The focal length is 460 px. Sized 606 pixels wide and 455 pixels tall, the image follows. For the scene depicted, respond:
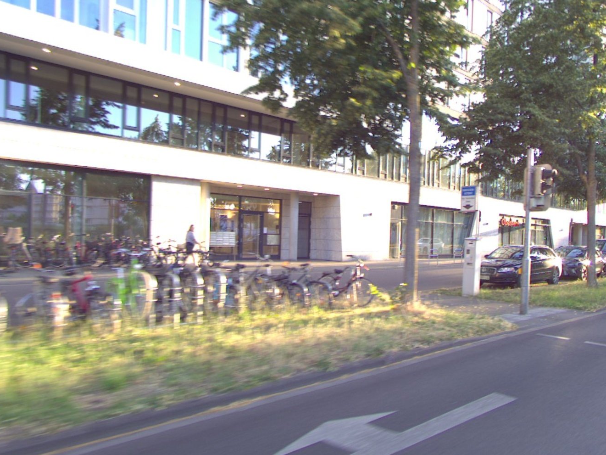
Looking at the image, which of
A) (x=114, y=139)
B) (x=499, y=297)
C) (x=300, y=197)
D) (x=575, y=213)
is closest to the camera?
(x=499, y=297)

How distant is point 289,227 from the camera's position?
25.9m

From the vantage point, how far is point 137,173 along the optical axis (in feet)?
61.1

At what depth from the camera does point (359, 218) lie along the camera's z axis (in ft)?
86.9

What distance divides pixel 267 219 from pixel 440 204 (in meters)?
12.9

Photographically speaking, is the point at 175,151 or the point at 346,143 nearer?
the point at 346,143

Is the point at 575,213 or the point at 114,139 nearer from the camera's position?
the point at 114,139

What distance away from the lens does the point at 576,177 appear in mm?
15273

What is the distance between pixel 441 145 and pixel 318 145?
5993 millimetres

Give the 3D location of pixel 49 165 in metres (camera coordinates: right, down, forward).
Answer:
(-9.23, -2.16, 16.60)

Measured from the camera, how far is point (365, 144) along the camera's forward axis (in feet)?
35.6

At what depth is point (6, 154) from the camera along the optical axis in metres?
15.3

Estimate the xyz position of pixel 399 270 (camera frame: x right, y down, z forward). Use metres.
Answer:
(4.36, 1.86, 20.57)

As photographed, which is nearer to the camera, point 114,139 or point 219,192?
point 114,139

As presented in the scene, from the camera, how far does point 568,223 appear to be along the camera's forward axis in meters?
46.4

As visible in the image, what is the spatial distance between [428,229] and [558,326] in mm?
24163

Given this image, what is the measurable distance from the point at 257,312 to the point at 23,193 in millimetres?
12467

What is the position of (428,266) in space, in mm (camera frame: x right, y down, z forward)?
(6526, 1932, 23633)

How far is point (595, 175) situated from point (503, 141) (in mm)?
2945

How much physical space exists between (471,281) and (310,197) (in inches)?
582

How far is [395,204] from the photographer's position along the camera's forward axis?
2879 centimetres

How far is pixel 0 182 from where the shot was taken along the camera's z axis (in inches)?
614

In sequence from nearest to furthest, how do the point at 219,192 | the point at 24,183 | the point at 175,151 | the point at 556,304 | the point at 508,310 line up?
the point at 508,310 → the point at 556,304 → the point at 24,183 → the point at 175,151 → the point at 219,192
